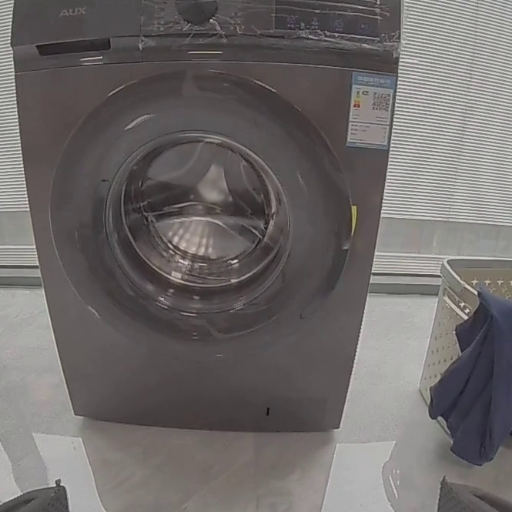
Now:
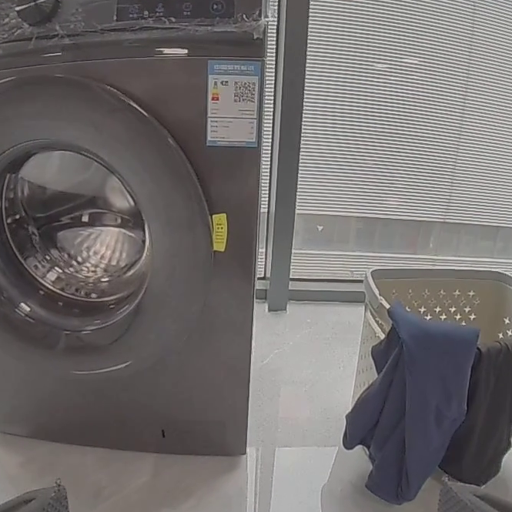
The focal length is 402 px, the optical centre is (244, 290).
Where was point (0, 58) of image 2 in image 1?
[152, 50]
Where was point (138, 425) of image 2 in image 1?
[244, 404]
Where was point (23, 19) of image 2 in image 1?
[181, 16]
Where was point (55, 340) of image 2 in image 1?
[178, 325]
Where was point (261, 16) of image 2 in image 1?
[399, 38]
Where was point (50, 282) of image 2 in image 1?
[174, 268]
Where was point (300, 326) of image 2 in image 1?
hidden
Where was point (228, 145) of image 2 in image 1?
[364, 146]
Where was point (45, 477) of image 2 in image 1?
[149, 460]
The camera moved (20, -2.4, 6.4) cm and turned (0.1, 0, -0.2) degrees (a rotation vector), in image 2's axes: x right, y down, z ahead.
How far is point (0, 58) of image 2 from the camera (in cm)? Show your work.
In image 1: (152, 50)
Lens distortion: too large to triangulate
Estimated depth ≈ 44.1 cm
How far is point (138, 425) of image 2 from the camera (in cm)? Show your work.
In image 1: (244, 404)
Lens distortion: too large to triangulate
Estimated depth ≈ 72.8 cm
